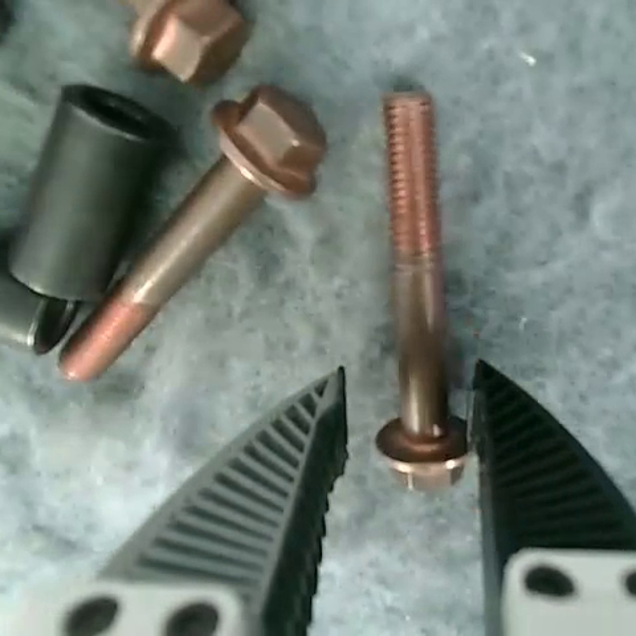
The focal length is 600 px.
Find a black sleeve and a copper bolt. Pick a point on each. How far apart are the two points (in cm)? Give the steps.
Black sleeve: at (84, 192), depth ~ 11.4 cm
Copper bolt: at (418, 305), depth ~ 12.4 cm
Difference in the image plane ~ 6.7 cm
Depth difference = 12.4 - 11.4 = 1.0 cm
Distance = sqrt(difference in the image plane**2 + depth difference**2) = sqrt(6.7**2 + 1.0**2) = 6.8 cm
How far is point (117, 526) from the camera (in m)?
0.15
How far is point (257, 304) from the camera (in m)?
0.13
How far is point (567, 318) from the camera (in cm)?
13.0
